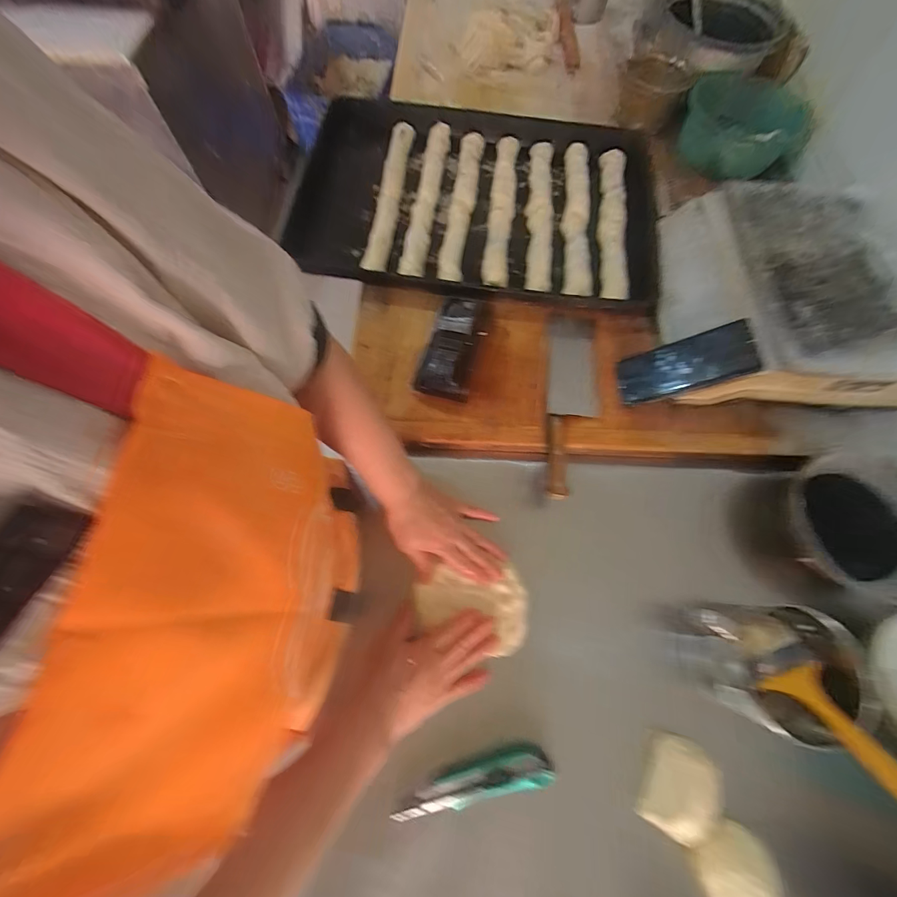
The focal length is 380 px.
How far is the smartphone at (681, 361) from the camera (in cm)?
51.8
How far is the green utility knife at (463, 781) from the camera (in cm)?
42.5
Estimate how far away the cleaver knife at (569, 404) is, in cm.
54.1
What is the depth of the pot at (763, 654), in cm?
44.4
